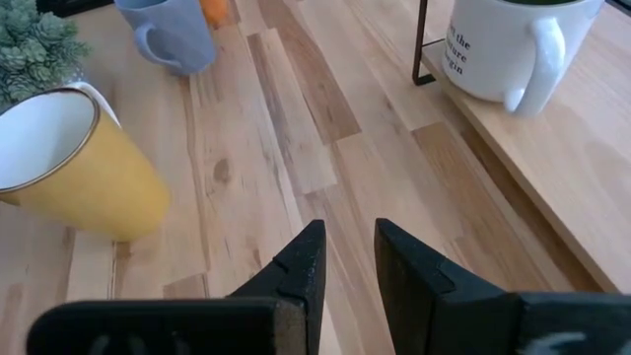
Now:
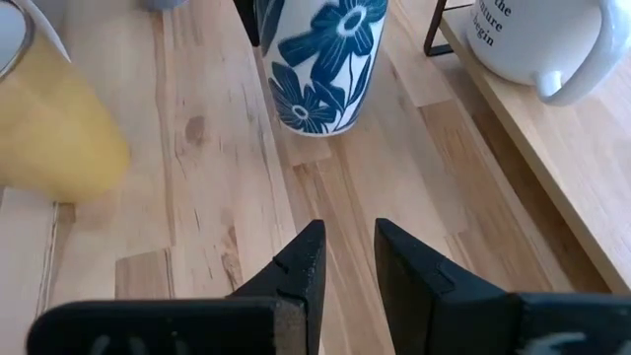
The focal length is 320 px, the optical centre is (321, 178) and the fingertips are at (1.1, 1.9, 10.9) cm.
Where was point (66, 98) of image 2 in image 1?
[122, 159]
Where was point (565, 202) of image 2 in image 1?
[543, 203]
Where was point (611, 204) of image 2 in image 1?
[587, 201]
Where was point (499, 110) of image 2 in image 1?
[479, 127]
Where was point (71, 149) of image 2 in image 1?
[126, 197]
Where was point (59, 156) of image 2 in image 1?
[117, 203]
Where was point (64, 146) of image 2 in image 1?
[121, 195]
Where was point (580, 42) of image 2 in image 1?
[531, 64]
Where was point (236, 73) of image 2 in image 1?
[252, 120]
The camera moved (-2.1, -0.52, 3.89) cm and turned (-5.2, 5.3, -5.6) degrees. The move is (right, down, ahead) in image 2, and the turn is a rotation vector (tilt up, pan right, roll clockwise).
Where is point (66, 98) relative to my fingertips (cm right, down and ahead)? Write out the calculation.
Match in image 1: (122, 159)
Lens distortion: small
Without the rotation = (122, 159) rotated by (5.2, -5.3, 5.6) degrees = (80, 105)
Shift in x = 80 − 66 = 14 px
Pixels from centre = 80 − 321 = -241 px
Depth = (focal length × move right − pixels from centre × move ahead) / shift = (320 × (-2.1) − (-241) × 3.89) / 14 = (-672 − (-937.49)) / 14 = 265.49 / 14 = 19.0 cm
Right of the camera ≈ -15.4 cm
Down from the camera ≈ -4.8 cm
Offset = (right, down, depth) − fingertips = (-15.4, -4.8, 19.0) − (1.1, 1.9, 10.9) = (-16.5, -6.7, 8.1) cm
Between the fingers? no
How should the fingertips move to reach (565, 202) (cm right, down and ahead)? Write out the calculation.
Match in image 1: (543, 203)
Lens distortion: small
Without the rotation = (543, 203) rotated by (5.2, -5.3, 5.6) degrees = (499, 192)
Shift in x = 499 − 565 = -66 px
Pixels from centre = 499 − 321 = 178 px
Depth = (focal length × move right − pixels from centre × move ahead) / shift = (320 × (-2.1) − 178 × 3.89) / (-66) = (-672 − 692.42) / (-66) = -1364.42 / (-66) = 20.7 cm
Right of the camera ≈ 16.0 cm
Down from the camera ≈ 1.6 cm
Offset = (right, down, depth) − fingertips = (16.0, 1.6, 20.7) − (1.1, 1.9, 10.9) = (14.9, -0.3, 9.8) cm
Between the fingers? no
